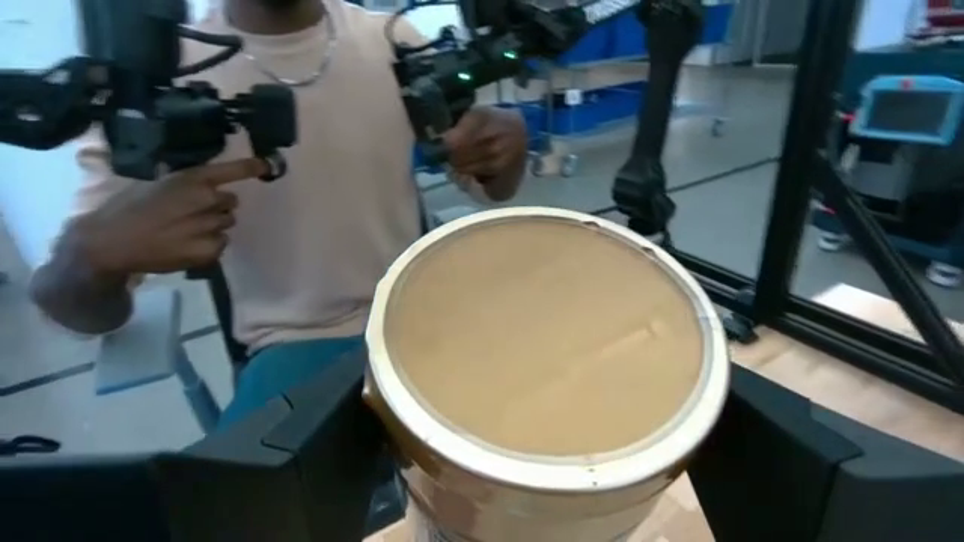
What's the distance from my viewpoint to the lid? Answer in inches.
3.4 in
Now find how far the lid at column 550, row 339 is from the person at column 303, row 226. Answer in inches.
26.4 in
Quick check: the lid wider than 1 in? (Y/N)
Y
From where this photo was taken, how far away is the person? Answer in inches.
27.3 in
